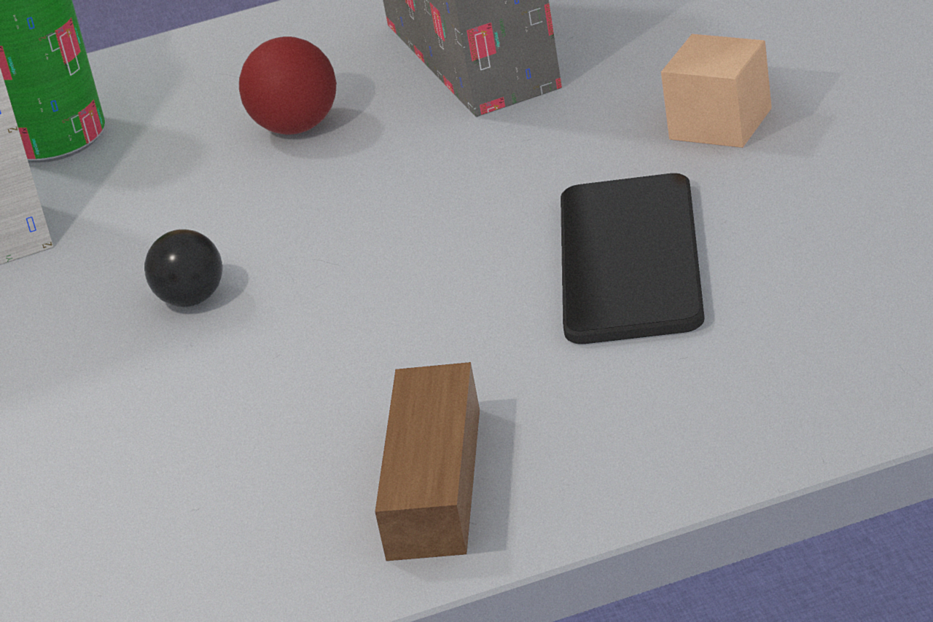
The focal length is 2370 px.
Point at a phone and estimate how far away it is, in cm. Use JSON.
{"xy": [630, 259], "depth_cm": 126.4}
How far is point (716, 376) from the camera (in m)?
1.18
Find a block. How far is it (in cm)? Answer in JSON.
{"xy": [428, 462], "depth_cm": 110.7}
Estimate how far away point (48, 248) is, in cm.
138.5
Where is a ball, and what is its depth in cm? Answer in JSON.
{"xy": [183, 267], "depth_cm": 128.2}
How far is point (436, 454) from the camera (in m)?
1.11
